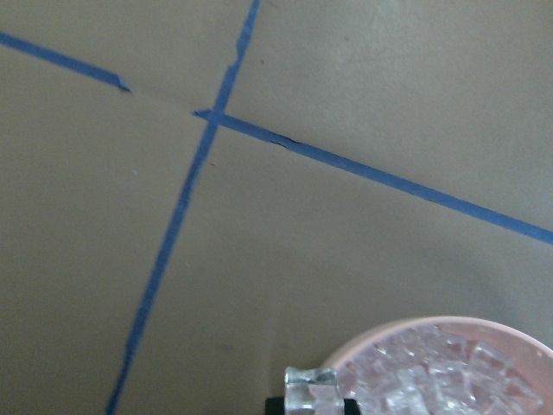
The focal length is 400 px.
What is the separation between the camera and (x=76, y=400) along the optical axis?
0.314 m

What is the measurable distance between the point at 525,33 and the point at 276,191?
25.9 centimetres

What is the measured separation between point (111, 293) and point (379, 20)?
1.050 feet

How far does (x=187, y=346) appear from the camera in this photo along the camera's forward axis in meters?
0.320

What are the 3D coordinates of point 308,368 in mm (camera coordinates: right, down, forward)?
(24, 130, 321)

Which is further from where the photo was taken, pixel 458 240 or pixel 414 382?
pixel 458 240

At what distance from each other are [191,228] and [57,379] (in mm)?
158

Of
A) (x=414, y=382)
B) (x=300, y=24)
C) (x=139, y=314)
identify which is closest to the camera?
(x=414, y=382)

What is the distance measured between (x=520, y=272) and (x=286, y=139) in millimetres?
224

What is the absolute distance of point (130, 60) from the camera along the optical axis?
335 mm

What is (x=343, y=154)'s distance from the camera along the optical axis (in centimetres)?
33.5

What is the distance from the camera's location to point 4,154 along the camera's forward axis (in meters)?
0.327

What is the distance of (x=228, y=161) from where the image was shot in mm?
331

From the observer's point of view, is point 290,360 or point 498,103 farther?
point 498,103

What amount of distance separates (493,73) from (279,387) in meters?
0.319

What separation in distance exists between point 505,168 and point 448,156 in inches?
1.96

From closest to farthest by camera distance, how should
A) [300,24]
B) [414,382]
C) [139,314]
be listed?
[414,382], [139,314], [300,24]

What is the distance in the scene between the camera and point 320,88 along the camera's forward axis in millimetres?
338

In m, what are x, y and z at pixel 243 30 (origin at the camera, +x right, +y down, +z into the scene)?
(-0.029, -0.149, 0.339)

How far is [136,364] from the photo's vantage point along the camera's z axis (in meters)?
0.317

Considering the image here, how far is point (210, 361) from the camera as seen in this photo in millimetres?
319

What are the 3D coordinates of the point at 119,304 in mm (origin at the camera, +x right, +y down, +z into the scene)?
(-127, 79, 321)

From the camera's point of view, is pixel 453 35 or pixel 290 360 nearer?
pixel 290 360
